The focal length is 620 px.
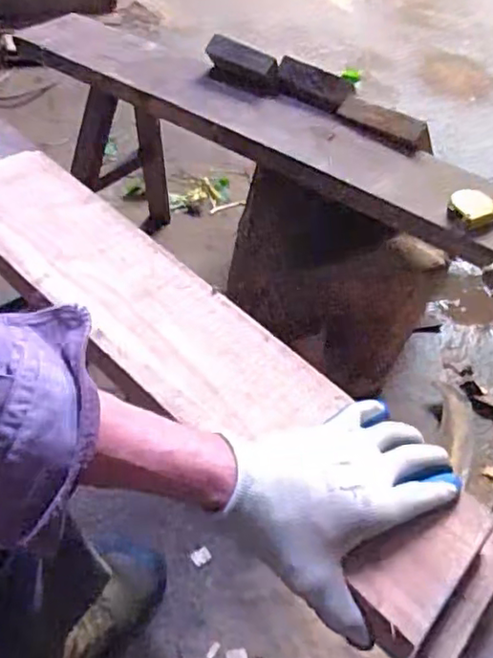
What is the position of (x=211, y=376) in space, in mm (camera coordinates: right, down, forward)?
(-30, 40, 536)

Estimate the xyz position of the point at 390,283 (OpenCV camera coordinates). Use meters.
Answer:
(0.219, -0.070, 0.938)

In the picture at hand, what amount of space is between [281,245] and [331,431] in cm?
53.0

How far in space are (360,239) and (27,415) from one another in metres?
0.67

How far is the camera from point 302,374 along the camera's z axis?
1.784 ft

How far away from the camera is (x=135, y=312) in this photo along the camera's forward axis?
0.58 m

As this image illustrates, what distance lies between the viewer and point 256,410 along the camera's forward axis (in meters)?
0.52

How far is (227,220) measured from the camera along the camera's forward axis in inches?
58.43

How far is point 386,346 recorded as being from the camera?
3.350 ft

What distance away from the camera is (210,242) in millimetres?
1479

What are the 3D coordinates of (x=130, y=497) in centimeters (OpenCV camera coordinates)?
(-17.1, 24.6, 93.8)

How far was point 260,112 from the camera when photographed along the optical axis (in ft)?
3.01

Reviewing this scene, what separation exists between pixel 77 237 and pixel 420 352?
84.3 cm

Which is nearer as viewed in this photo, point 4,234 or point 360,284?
point 4,234

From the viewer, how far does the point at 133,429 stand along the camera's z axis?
38.5cm

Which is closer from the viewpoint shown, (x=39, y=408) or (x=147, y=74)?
(x=39, y=408)

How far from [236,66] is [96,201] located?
431 millimetres

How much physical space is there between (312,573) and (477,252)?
49.8 centimetres

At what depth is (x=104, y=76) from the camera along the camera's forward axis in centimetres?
99.3

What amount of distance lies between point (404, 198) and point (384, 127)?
0.16m

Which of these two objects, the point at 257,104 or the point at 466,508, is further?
the point at 257,104

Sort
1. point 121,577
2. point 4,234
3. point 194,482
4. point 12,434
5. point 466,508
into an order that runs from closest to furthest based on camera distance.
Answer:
point 12,434 < point 194,482 < point 466,508 < point 4,234 < point 121,577

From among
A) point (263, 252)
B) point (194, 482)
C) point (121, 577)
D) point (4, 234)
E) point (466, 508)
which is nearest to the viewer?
point (194, 482)
